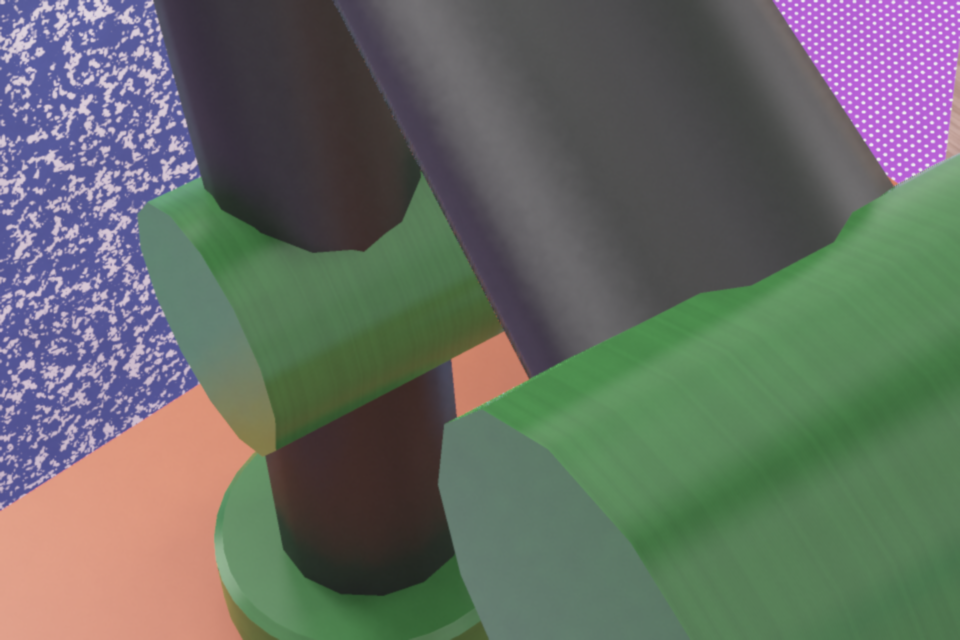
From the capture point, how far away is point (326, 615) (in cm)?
97.8

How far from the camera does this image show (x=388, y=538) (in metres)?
0.957

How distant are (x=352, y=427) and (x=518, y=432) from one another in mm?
512

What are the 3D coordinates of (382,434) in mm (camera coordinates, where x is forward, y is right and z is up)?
(911, -36, -43)

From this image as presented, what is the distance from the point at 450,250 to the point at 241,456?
0.839 feet

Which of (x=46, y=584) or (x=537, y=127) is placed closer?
(x=537, y=127)

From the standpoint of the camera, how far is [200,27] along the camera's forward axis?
0.789m

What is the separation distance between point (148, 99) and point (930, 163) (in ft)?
3.017

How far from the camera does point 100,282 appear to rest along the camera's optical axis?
5.166 ft

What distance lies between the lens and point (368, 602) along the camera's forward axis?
981mm

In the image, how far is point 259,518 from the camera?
1.013 m

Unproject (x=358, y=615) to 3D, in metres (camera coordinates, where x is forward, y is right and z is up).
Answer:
(0.977, -0.049, -0.118)

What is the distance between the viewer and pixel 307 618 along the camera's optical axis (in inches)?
38.49

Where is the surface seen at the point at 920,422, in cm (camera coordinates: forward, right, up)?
(38.9, 7.0, -1.6)

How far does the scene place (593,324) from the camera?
1.417 feet

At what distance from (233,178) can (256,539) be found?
0.223m

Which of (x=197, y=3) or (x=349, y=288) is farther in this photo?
(x=349, y=288)

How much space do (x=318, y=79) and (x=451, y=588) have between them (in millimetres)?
265

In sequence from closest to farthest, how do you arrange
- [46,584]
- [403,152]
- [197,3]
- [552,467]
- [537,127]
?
1. [552,467]
2. [537,127]
3. [197,3]
4. [403,152]
5. [46,584]

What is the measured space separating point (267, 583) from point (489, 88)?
0.560 m

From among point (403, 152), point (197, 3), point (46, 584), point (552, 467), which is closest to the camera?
point (552, 467)

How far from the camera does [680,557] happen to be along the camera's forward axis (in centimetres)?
37.4

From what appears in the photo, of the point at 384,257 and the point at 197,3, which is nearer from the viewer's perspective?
the point at 197,3
